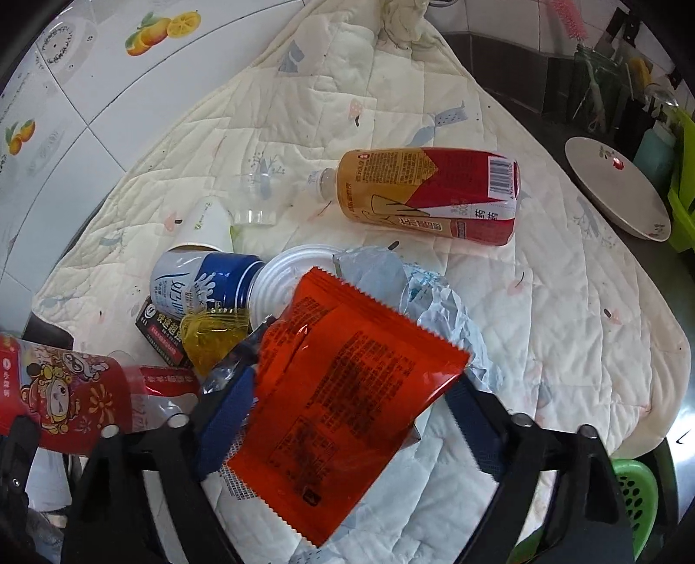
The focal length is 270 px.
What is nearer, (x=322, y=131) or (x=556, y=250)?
(x=556, y=250)

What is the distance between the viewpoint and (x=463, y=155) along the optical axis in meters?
0.157

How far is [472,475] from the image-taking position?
0.131 meters

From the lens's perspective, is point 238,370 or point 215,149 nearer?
point 238,370

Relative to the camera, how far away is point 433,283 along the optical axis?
0.464 ft

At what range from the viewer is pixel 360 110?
241 mm

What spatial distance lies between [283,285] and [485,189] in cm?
15.4

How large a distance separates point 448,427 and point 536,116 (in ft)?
1.614

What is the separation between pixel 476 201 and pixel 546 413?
0.153 metres

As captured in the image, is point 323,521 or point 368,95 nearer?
point 323,521

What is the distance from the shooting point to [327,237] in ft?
0.798

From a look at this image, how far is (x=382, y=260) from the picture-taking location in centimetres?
14.1

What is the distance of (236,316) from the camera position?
0.534 feet

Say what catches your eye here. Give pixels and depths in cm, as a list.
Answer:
- yellow-red bottle [429, 195]: 16.8 cm
- crumpled wrapper [434, 303]: 13.5 cm
- orange-red sachet [347, 382]: 9.8 cm

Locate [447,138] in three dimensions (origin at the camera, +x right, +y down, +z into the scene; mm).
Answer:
(109, -171, 240)

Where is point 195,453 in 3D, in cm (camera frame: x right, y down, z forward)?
(-4.5, 4.7, 6.0)

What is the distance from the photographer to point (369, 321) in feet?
0.353

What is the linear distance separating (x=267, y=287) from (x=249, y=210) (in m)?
0.155
